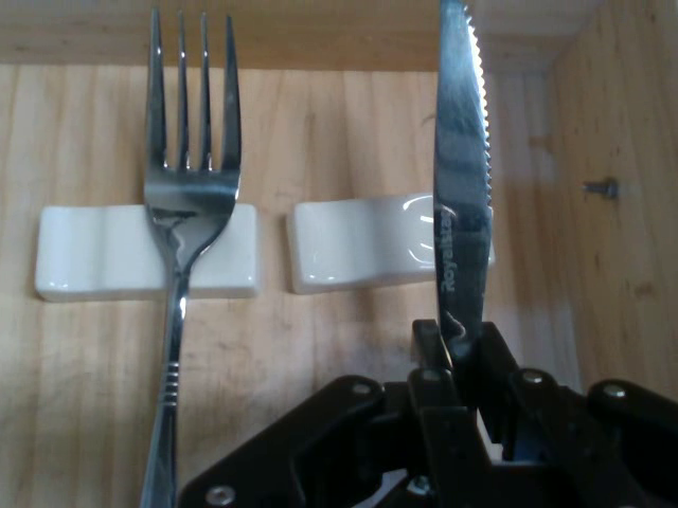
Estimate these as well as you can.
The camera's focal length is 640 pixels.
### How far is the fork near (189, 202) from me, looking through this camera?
Maybe 8.8in.

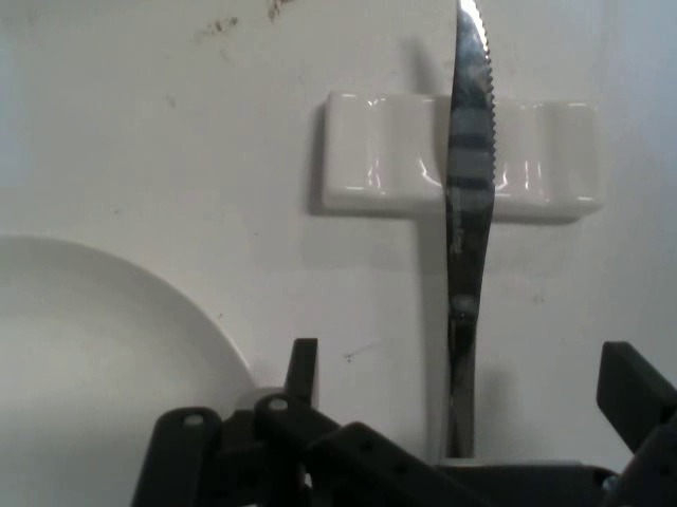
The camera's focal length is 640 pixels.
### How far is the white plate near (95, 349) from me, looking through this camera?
Maybe 8.9in.

